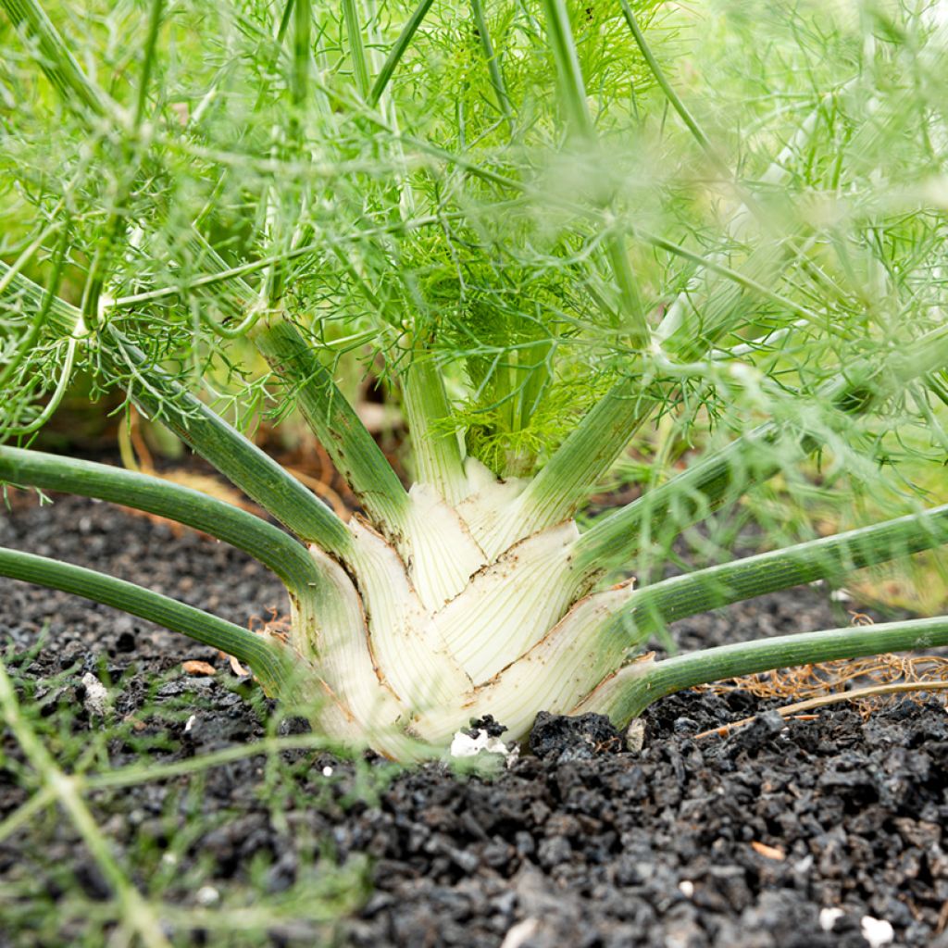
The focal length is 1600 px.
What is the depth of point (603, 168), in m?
0.37
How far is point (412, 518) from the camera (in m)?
0.45
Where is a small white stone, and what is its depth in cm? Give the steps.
Pixel: (482, 744)
Endpoints: (451, 742), (519, 752)
Size in pixels = sqrt((519 - 451)^2 + (752 - 742)^2) = 69 px
True size ≈ 1.8 cm
Distance = focal length * true size / size in pixels = 1600 * 1.8 / 69 = 41.7 cm
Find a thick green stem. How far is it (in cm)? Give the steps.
Pixel: (227, 449)
Endpoints: (102, 347), (348, 552)
Size in pixels = sqrt((348 - 102)^2 + (552 - 347)^2) = 320 px
True size ≈ 8.5 cm
Distance = focal length * true size / size in pixels = 1600 * 8.5 / 320 = 42.5 cm
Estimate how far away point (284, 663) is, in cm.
43.2
